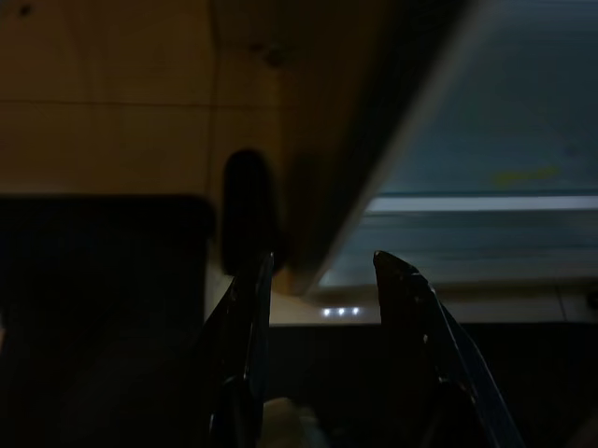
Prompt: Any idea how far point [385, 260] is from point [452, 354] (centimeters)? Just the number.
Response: 3.7

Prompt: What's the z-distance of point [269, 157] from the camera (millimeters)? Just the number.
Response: 632

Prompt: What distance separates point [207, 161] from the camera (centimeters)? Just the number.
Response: 63.0

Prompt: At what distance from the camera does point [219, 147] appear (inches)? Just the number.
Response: 25.1

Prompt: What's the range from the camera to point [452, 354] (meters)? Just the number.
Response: 0.070

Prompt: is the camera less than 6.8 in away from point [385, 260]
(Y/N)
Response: Y

